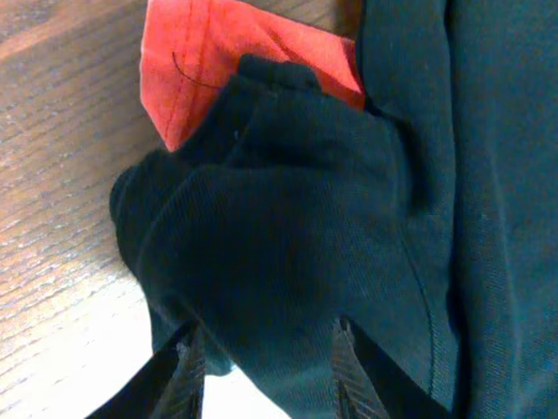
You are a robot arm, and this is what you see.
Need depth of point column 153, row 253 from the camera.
9.9 centimeters
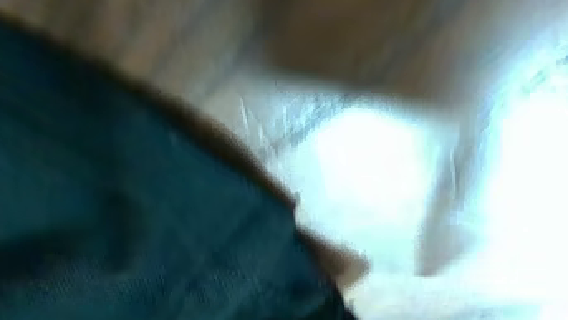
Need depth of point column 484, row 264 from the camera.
10.3 centimeters
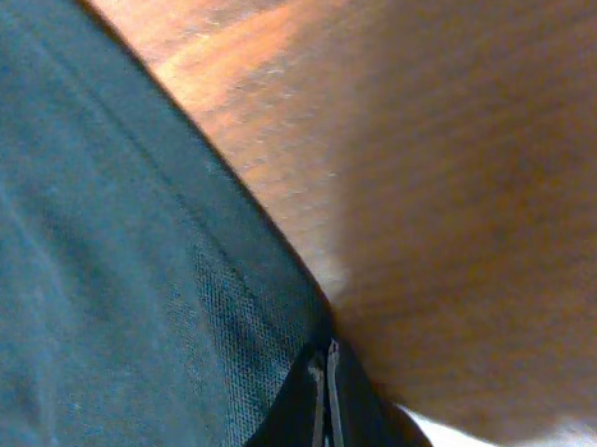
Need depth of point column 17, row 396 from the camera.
16.4 centimeters
